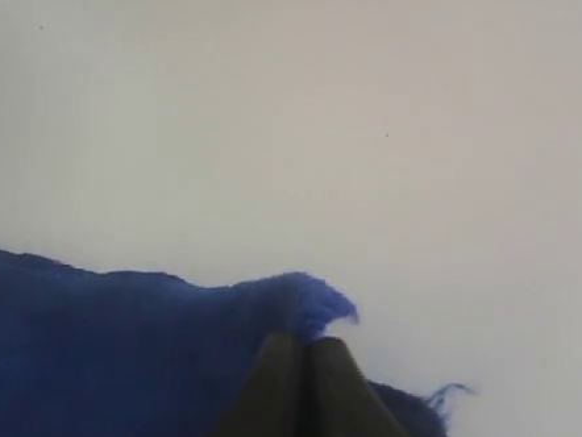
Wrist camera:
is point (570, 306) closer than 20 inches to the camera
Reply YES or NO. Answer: YES
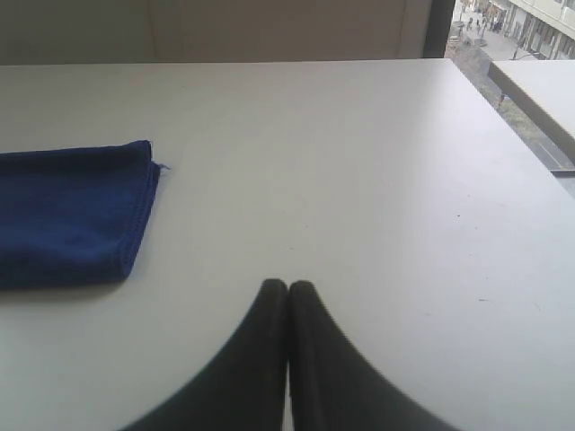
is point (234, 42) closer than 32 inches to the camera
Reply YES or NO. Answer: NO
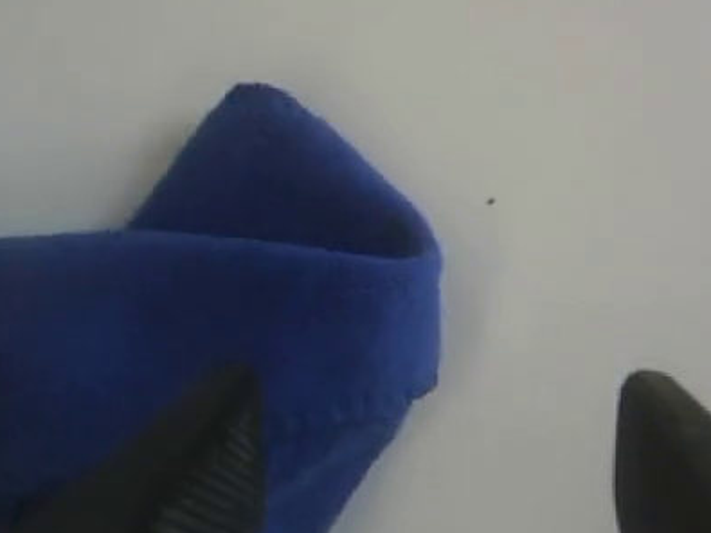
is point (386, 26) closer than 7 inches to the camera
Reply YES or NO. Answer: NO
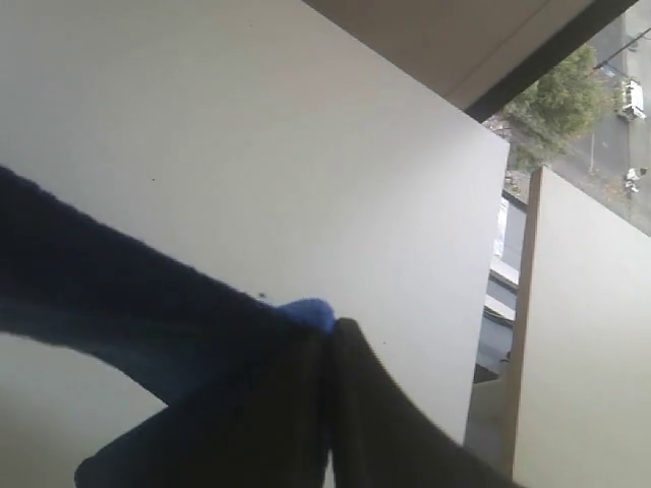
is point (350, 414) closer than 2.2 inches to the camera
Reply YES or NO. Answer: NO
